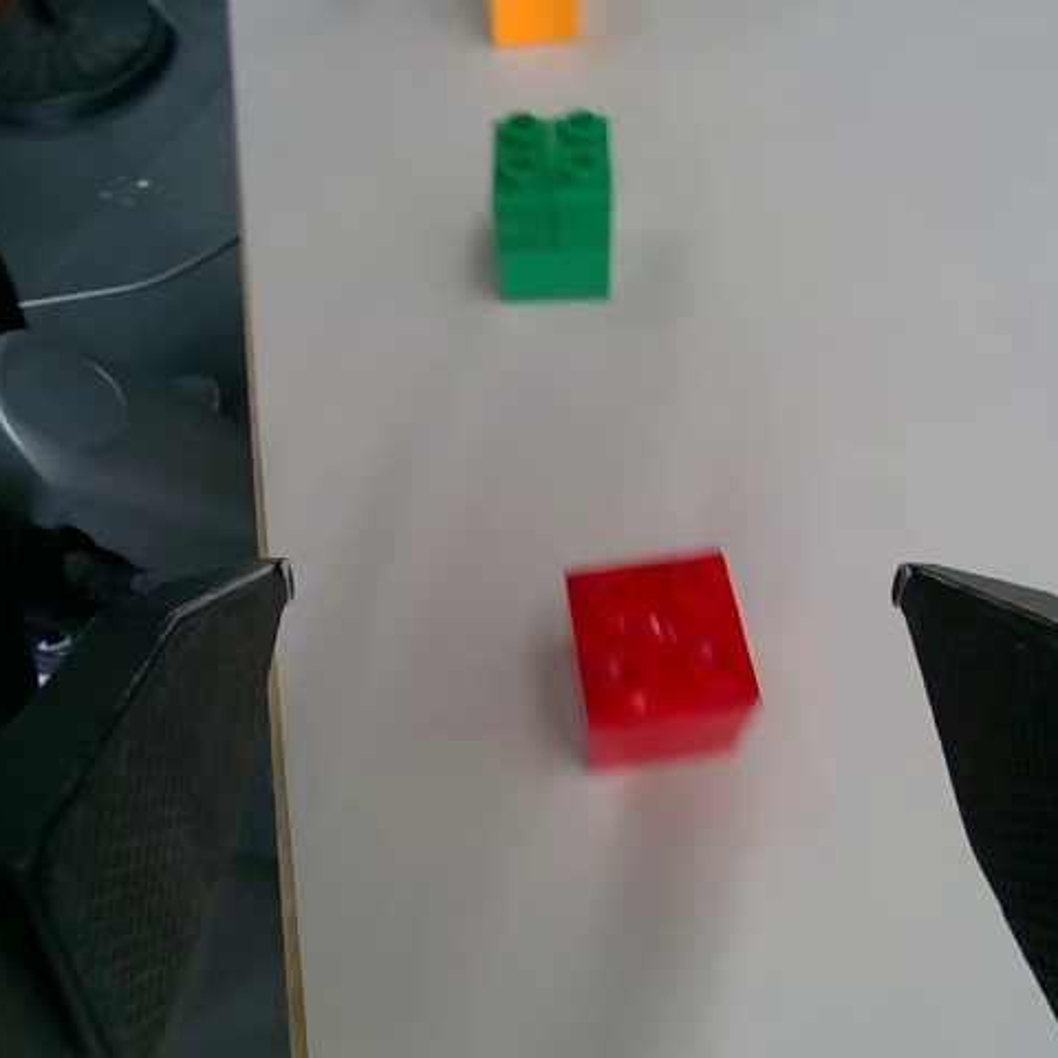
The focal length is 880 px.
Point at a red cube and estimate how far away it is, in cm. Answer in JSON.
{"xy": [657, 633], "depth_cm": 16.4}
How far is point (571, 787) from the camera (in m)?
0.181
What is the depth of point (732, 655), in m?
0.163
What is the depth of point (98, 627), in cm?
7.2
